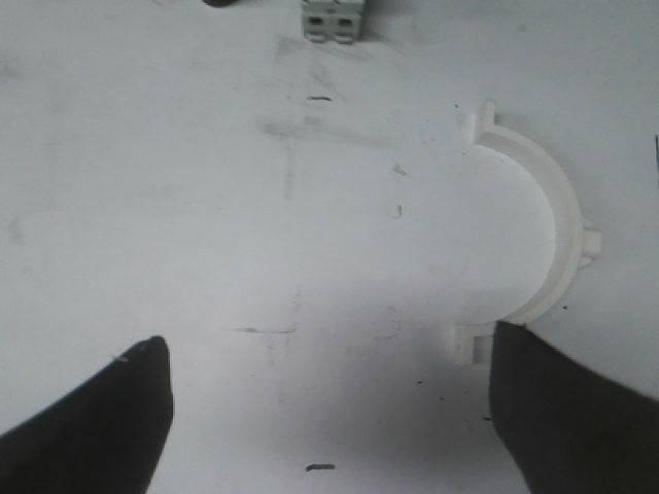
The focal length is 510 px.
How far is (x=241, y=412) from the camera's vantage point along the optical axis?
11.13 inches

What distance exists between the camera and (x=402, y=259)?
0.989 ft

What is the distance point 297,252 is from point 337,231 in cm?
2.7

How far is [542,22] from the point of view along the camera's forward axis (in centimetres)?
33.6

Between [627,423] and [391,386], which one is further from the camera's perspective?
[391,386]

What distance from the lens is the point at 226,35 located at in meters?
0.33

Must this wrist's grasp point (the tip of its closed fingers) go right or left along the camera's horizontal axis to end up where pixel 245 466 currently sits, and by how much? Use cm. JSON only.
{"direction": "left", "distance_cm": 4.7}

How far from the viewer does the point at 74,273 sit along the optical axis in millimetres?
297

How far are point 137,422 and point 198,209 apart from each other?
0.717 ft

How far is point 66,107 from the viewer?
1.038ft

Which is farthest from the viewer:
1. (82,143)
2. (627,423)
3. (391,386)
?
(82,143)

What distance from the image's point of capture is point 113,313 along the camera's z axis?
0.29 m

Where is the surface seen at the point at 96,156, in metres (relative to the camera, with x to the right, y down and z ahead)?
(-0.140, -0.048, 0.311)

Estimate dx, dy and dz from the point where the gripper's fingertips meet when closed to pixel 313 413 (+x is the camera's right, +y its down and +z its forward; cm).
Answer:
(-1.0, 6.7, 16.7)

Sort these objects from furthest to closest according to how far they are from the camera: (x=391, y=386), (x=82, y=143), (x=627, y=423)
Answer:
1. (x=82, y=143)
2. (x=391, y=386)
3. (x=627, y=423)

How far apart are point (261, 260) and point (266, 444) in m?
0.10

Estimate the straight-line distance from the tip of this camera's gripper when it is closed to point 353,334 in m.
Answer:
0.18

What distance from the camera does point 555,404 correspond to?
90mm

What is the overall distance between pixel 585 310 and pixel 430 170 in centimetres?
12.1

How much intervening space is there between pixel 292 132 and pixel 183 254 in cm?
10.0

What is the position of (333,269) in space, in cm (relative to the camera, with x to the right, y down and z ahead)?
(0.4, 2.0, 30.0)

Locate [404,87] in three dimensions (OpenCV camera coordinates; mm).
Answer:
(50, -94, 325)

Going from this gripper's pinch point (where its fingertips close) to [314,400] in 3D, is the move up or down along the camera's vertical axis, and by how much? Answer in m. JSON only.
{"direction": "down", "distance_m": 0.061}

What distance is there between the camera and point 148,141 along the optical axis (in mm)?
314

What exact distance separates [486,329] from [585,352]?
0.06m

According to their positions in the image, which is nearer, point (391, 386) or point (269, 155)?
point (391, 386)

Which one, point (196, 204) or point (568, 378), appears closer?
point (568, 378)
